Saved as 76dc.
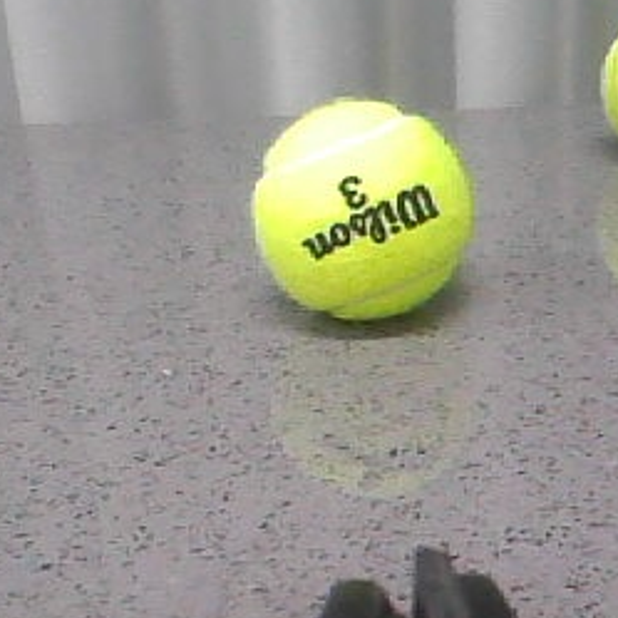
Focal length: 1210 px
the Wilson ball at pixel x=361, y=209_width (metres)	0.07
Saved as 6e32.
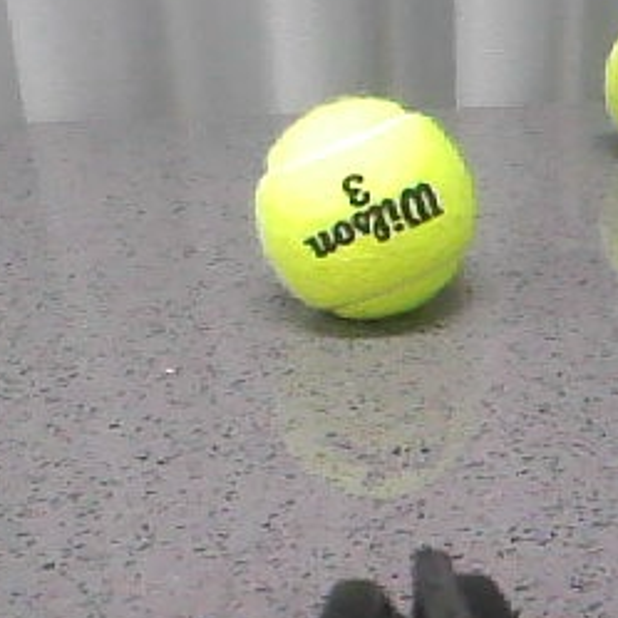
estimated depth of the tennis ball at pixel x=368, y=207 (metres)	0.36
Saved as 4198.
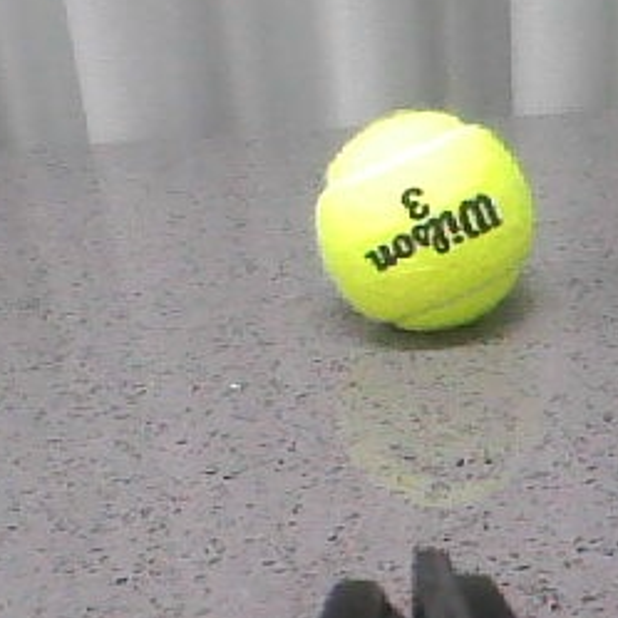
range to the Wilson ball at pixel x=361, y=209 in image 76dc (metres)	0.36
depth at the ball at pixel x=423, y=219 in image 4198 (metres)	0.36
